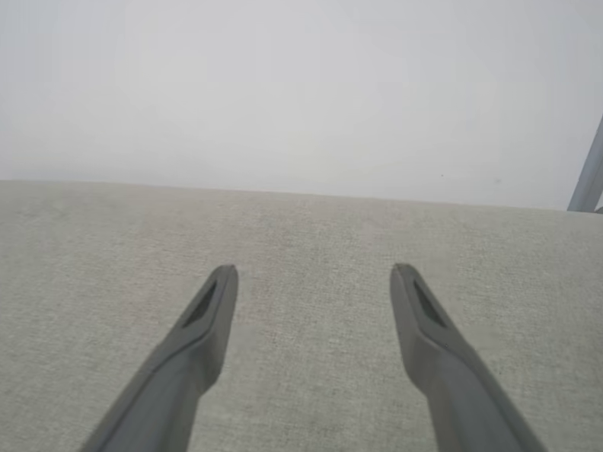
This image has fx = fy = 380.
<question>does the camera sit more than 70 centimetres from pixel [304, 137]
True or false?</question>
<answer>False.</answer>
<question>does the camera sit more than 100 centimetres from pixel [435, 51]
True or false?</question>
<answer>False.</answer>
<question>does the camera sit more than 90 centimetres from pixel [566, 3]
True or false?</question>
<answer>False.</answer>
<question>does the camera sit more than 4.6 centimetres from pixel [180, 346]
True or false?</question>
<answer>True.</answer>
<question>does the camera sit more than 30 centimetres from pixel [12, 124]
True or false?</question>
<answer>True.</answer>
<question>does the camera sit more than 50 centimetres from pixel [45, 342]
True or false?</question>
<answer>False.</answer>
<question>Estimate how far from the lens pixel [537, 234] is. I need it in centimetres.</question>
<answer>About 30.9 centimetres.</answer>
